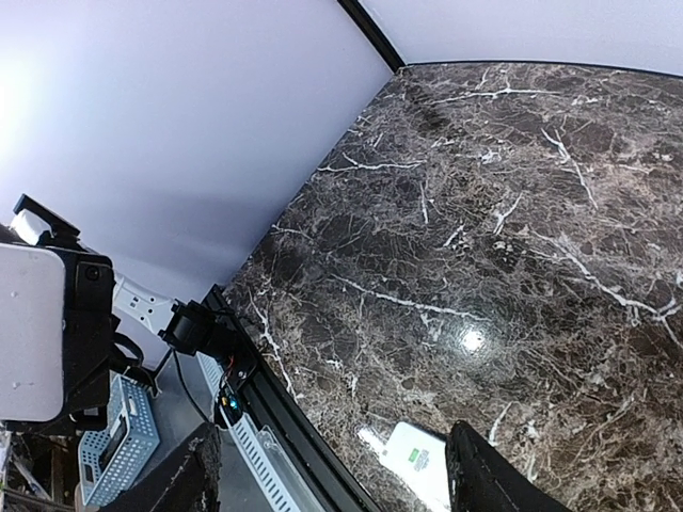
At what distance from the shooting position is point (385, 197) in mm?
604

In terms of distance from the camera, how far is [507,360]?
34.4 centimetres

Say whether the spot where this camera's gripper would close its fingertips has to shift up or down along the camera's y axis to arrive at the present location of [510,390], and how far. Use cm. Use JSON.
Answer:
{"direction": "down", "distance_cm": 8.4}

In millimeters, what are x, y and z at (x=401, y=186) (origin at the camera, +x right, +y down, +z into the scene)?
(117, -117, 593)

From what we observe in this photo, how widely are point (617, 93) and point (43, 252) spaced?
643mm

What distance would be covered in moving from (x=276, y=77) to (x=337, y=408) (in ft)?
2.21

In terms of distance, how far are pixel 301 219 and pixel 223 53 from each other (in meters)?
0.39

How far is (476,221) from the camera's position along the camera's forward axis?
0.46 meters

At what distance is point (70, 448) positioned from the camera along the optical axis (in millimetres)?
2499

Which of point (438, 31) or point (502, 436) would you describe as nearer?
point (502, 436)

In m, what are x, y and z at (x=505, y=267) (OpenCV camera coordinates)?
(0.206, 0.012, 0.401)

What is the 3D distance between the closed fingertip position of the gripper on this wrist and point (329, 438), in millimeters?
380

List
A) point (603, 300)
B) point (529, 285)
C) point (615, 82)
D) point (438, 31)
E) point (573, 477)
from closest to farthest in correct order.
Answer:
point (573, 477) < point (603, 300) < point (529, 285) < point (615, 82) < point (438, 31)

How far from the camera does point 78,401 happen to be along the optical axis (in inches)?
4.88

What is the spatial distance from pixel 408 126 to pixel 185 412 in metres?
0.72

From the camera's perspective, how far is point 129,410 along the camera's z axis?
64.6cm

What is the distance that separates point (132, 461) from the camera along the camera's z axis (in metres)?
0.62

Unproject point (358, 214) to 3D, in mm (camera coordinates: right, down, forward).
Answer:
(46, -72, 627)

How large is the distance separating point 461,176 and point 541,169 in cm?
12.5

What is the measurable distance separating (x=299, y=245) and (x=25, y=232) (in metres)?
0.47

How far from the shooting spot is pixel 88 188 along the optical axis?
0.60 m

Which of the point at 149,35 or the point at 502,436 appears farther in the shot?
the point at 149,35

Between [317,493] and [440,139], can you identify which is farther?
[440,139]

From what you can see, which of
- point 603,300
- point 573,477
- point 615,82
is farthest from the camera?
point 615,82

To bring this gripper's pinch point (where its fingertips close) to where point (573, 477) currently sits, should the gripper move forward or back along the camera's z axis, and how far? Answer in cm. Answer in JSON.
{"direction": "forward", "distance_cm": 14.5}

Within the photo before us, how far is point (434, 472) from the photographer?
0.31 m

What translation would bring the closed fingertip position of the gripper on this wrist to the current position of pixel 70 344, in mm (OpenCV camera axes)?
(-112, -15, 33)
